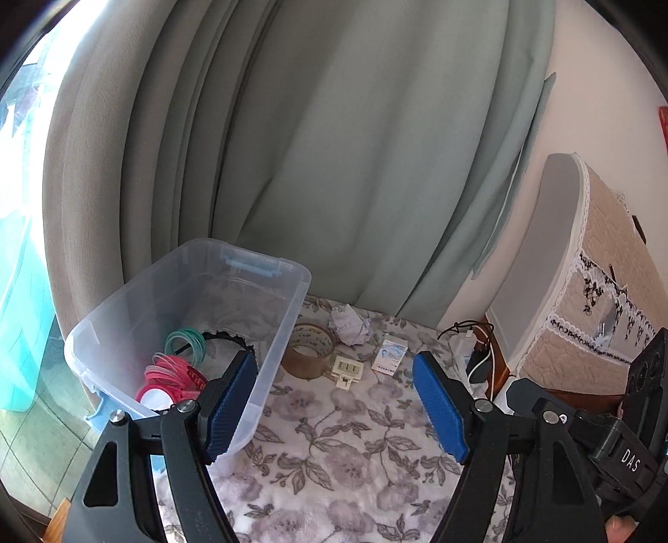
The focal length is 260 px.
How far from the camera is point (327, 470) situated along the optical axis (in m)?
0.274

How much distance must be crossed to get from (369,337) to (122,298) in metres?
0.446

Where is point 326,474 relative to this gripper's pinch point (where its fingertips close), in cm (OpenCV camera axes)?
(-0.7, 21.0, 13.8)

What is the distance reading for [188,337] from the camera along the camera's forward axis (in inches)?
12.70

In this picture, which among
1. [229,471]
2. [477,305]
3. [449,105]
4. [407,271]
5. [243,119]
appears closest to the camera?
[229,471]

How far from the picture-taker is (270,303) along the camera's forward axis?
414 mm

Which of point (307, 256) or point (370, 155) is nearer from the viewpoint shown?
point (370, 155)

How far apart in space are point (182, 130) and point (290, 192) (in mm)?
236

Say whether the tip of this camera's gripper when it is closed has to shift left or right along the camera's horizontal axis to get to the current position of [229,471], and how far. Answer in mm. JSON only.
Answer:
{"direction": "left", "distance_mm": 120}

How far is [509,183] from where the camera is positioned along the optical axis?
394 mm

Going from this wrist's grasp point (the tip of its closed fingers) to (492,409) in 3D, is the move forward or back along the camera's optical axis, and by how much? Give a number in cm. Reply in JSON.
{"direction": "back", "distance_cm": 6.3}

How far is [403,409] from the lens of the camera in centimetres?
39.3

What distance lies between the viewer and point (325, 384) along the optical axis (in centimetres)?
40.7

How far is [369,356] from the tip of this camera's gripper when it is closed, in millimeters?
384

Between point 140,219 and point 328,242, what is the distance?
0.356 metres

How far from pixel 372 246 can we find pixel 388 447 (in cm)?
38.9

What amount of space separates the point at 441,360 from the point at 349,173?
0.447m

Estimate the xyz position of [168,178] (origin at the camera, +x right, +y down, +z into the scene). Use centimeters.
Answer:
(-25.5, -16.7, 31.1)

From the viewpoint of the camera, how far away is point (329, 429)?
13.08 inches

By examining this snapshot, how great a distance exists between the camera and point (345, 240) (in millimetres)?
516

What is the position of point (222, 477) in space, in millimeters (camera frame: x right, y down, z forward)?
(-133, 231, 225)

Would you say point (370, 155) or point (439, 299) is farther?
point (439, 299)

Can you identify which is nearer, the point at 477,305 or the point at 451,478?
the point at 451,478

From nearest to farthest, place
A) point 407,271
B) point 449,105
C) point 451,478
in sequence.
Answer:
point 451,478 < point 449,105 < point 407,271

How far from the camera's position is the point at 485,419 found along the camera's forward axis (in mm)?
63

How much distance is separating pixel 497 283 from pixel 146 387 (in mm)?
751

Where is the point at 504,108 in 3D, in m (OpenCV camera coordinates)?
(0.344, -0.355, 0.325)
